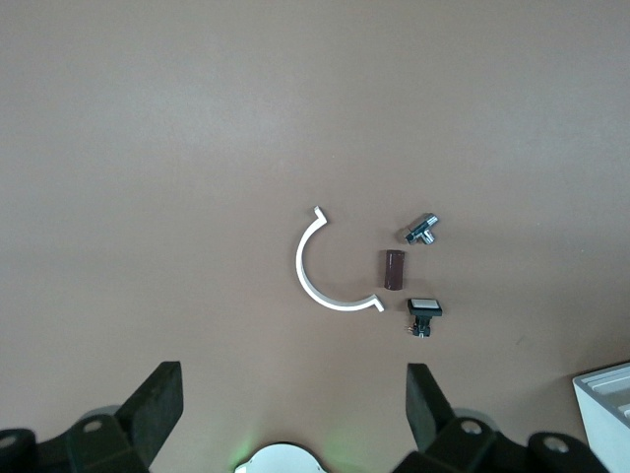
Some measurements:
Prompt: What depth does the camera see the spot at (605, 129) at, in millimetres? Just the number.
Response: 571

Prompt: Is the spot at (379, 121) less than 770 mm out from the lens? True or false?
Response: true

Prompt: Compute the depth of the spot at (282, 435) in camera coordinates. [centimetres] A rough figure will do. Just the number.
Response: 71

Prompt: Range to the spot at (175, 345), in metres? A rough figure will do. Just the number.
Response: 0.68

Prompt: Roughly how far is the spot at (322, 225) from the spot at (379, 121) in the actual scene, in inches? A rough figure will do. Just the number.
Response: 7

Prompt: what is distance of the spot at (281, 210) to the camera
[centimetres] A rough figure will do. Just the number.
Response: 62

